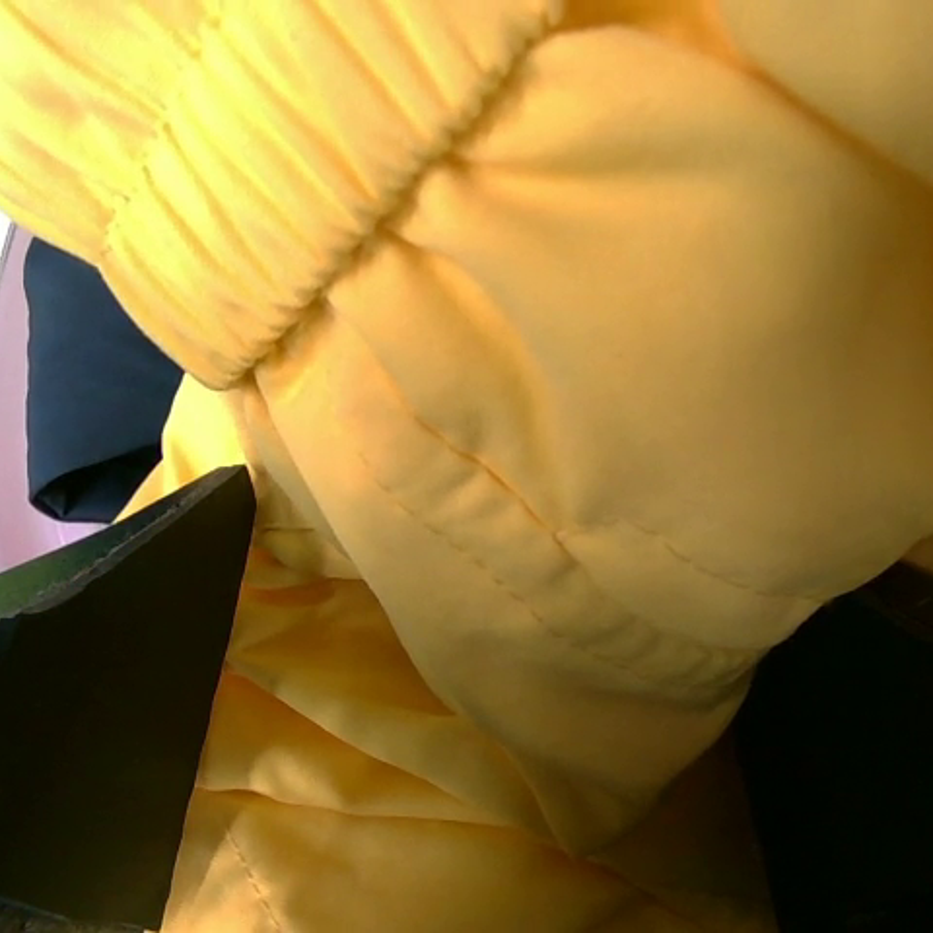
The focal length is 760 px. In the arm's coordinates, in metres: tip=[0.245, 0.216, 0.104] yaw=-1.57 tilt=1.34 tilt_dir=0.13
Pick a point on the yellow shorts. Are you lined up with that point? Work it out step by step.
Yellow shorts: pixel (615, 389)
Going straight down, the gripper lands at: (435, 523)
Offset right in the image ≈ 0.053 m
Offset up in the image ≈ -0.010 m, after correcting for the viewing angle (in raw pixels, the point is above the landing spot)
Image right, in the arm's axes = (cos(yaw), sin(yaw)) = (cos(-1.57), sin(-1.57)) = (0.001, -1.000)
Image up, in the arm's axes = (-sin(yaw), cos(yaw)) = (1.000, 0.001)
Move = offset right * image right + offset up * image up = 0.053 * (0.001, -1.000) + (-0.010) * (1.000, 0.001) = (-0.010, -0.053) m
Target = tip + move = (0.245, 0.216) + (-0.010, -0.053) = (0.235, 0.163) m
Distance to move = sqrt((-0.010)^2 + (-0.053)^2) = 0.054 m
Lined up (within 0.02 m)? 0.054 >= 0.02, so no
